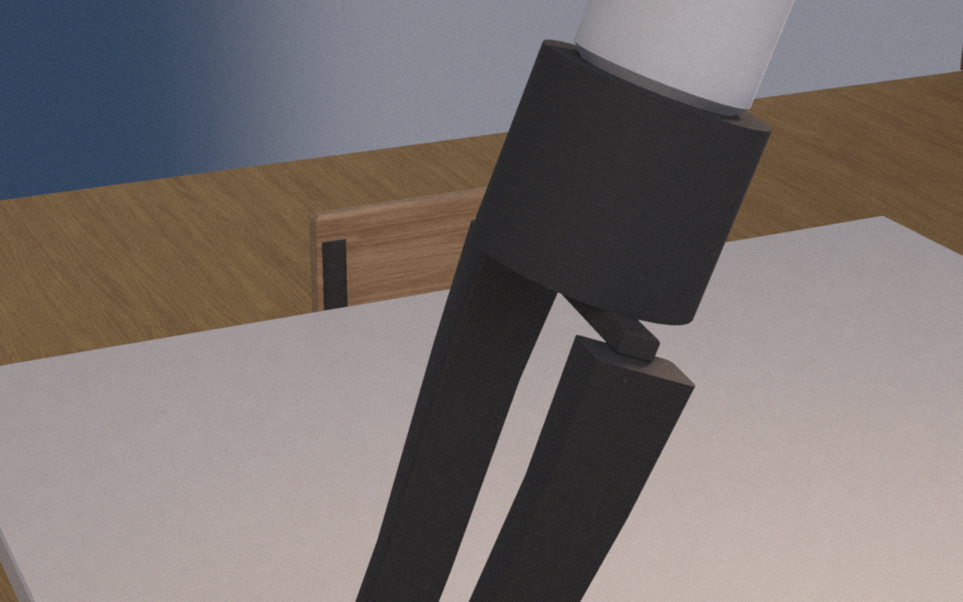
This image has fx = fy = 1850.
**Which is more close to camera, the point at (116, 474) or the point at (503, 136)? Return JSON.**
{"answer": "point at (116, 474)"}

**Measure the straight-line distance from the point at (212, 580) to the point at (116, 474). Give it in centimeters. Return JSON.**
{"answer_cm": 17}

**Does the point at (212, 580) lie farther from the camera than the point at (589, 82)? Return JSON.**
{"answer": true}

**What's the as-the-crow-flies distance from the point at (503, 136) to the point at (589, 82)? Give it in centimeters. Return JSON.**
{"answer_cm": 475}

